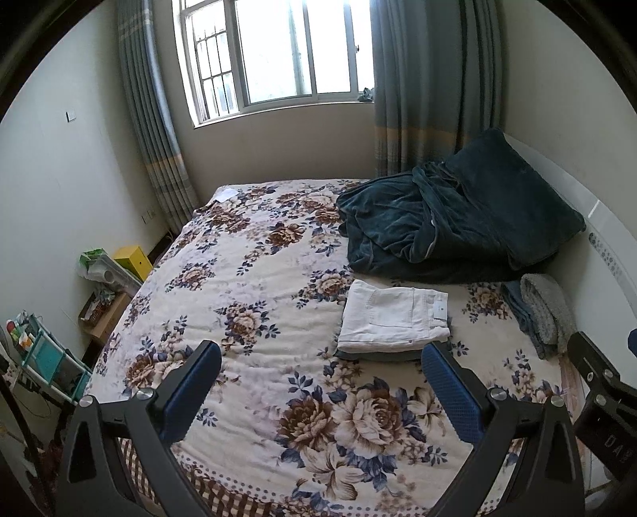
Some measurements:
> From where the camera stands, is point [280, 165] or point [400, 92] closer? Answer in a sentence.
Point [400, 92] is nearer the lens.
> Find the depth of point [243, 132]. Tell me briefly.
Depth: 1.57 metres.
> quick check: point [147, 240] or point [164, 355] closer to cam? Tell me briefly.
Closer: point [164, 355]
